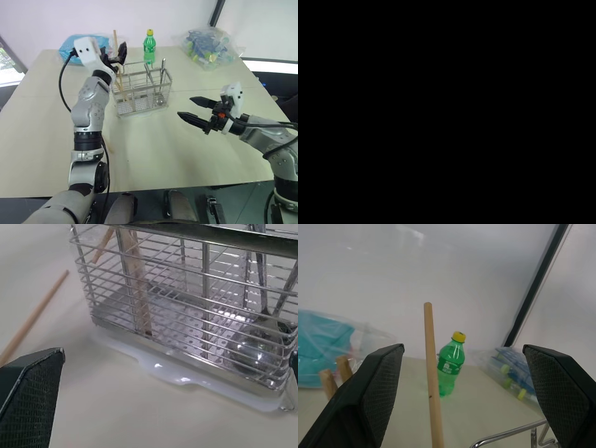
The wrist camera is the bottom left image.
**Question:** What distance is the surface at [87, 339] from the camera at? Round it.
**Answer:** 35 centimeters

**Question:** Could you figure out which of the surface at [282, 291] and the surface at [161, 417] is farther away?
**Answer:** the surface at [161, 417]

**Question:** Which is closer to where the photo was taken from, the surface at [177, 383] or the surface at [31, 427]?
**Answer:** the surface at [31, 427]

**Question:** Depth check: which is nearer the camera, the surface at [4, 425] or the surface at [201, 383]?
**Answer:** the surface at [4, 425]

